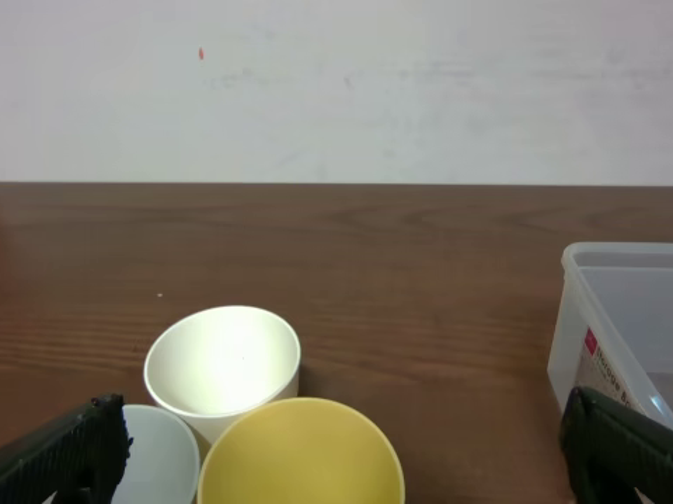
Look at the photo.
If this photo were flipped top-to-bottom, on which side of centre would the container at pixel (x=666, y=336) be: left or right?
Right
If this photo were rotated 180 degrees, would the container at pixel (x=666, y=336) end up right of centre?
No
